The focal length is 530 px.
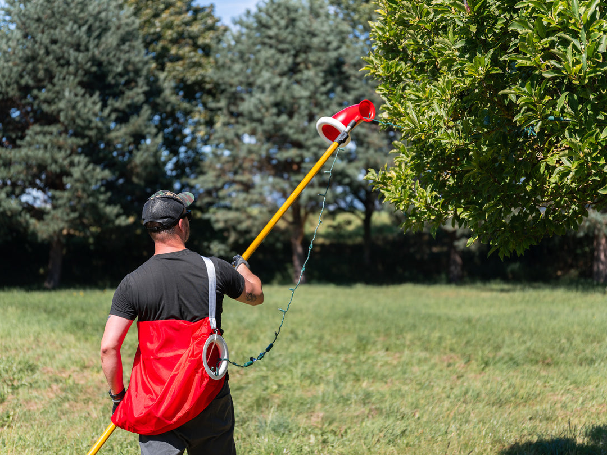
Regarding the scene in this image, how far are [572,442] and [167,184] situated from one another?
69.0 feet

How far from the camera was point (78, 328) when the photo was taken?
11.4 metres

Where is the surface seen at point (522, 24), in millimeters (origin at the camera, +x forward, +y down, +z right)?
(3066, -1153, 1245)

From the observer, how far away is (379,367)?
31.1 ft

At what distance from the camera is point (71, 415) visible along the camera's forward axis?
667 cm

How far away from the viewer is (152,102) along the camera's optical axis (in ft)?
80.0

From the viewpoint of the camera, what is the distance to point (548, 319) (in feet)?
43.2

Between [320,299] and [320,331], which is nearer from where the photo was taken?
[320,331]

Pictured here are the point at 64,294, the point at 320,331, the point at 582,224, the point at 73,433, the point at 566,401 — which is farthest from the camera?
the point at 582,224

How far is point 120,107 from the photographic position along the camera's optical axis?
21.9 m

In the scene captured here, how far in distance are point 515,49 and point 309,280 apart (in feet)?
88.2

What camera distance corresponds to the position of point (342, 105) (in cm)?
2641

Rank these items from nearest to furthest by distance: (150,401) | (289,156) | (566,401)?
(150,401) < (566,401) < (289,156)

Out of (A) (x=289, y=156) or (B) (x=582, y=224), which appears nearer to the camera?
(B) (x=582, y=224)

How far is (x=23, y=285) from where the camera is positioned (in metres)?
23.0

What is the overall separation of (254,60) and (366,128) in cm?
678

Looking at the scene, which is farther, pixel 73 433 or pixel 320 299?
pixel 320 299

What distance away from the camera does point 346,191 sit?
27.6 metres

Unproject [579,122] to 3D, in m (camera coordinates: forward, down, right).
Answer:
(3.02, -0.59, 1.55)

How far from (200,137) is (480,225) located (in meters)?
25.8

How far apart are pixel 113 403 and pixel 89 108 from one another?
1929 centimetres

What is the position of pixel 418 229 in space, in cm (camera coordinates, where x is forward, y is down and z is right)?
(492, 2, 106)

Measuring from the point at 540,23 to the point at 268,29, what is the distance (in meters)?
26.6
